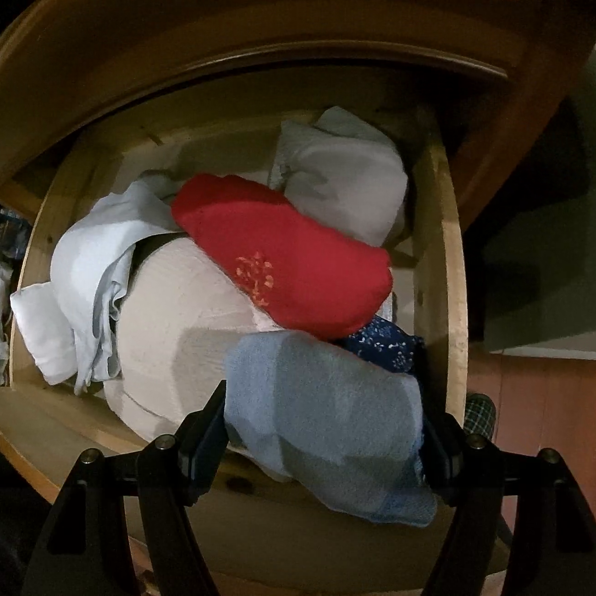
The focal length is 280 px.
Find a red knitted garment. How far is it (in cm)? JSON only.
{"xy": [317, 280], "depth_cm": 11.6}
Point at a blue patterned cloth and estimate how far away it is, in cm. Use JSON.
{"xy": [380, 342], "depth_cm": 14.4}
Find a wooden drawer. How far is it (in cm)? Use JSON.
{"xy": [263, 530], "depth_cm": 10.0}
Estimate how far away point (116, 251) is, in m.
0.130
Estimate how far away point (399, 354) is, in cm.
14.2
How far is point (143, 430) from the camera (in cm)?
13.4
